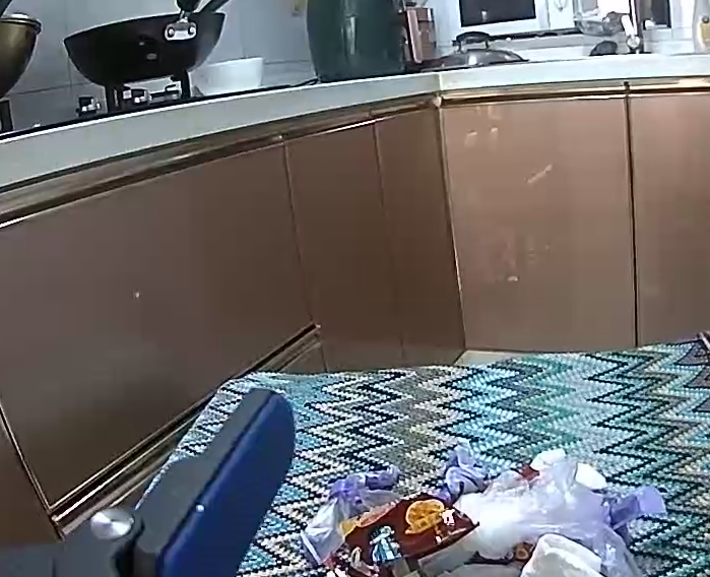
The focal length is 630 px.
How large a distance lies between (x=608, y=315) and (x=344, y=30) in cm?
97.2

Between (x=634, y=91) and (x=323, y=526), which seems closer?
(x=323, y=526)

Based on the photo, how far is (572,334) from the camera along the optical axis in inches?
57.93

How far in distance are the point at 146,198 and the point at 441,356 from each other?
933 millimetres

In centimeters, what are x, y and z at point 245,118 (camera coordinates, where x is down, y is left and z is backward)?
(-23.7, 16.5, -86.8)

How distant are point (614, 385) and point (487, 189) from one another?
2.988 ft

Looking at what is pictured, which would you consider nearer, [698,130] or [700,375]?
[700,375]

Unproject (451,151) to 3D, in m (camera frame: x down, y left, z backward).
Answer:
(-0.329, -0.228, -1.466)

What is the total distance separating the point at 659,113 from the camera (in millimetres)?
1178

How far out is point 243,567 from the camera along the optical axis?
459 millimetres

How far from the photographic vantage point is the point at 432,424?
61.7 centimetres

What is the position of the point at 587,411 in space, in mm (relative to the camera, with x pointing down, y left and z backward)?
(126, -223, -575)

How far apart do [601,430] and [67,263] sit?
582 millimetres

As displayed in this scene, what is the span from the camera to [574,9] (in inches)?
64.45

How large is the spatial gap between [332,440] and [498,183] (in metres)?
0.974

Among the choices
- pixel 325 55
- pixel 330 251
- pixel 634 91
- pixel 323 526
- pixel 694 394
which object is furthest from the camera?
pixel 325 55

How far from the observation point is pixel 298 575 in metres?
0.445

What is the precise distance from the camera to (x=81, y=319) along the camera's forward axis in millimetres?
667

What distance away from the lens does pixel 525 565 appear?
0.351 m

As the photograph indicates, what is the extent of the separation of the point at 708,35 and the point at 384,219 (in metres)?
1.082

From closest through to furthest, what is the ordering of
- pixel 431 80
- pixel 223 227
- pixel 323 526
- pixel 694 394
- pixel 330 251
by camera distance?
pixel 323 526, pixel 694 394, pixel 223 227, pixel 330 251, pixel 431 80

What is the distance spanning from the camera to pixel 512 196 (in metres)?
1.425

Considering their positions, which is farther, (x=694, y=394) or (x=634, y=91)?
(x=634, y=91)
